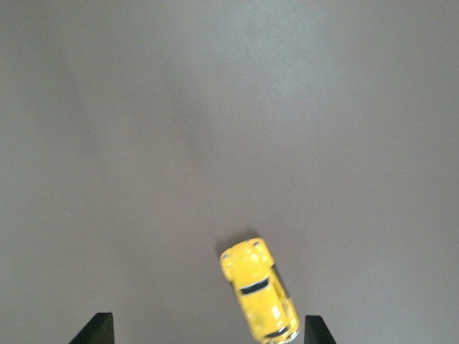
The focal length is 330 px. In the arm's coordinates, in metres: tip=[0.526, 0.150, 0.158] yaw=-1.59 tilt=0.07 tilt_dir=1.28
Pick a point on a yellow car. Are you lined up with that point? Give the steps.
Yellow car: pixel (246, 262)
Spot straight below the gripper: (229, 253)
Gap right in the image ≈ 0.016 m
Gap up in the image ≈ -0.008 m
Image right, in the arm's axes = (cos(yaw), sin(yaw)) = (cos(-1.59), sin(-1.59)) = (-0.019, -1.000)
Image up, in the arm's axes = (-sin(yaw), cos(yaw)) = (1.000, -0.019)
Move = gap right · image right + gap up · image up = 0.016 · (-0.019, -1.000) + (-0.008) · (1.000, -0.019) = (-0.008, -0.016) m
Target = tip + move = (0.526, 0.150) + (-0.008, -0.016) = (0.518, 0.134) m
Distance to move = √((-0.008)² + (-0.016)²) = 0.018 m
Lined up (within 0.02 m)? 0.018 < 0.02, so yes
